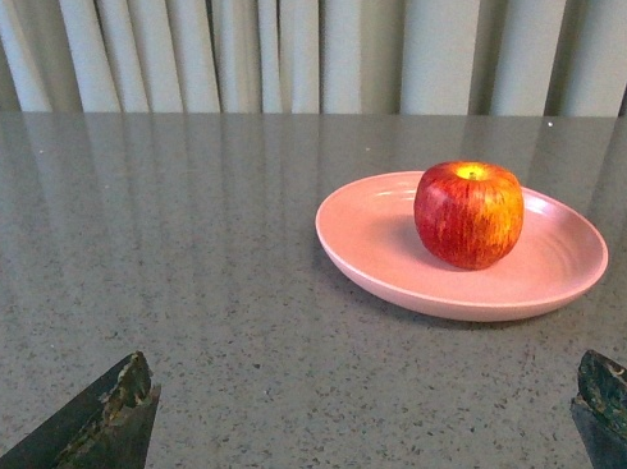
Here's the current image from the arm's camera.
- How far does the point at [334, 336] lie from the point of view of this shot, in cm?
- 29.0 centimetres
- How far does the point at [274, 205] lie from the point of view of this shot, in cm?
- 45.0 centimetres
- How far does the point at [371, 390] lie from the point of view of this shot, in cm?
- 25.2 centimetres
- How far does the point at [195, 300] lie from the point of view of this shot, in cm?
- 32.0 centimetres
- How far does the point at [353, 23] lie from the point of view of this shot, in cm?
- 66.3 centimetres
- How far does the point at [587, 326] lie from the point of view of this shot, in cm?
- 30.1 centimetres
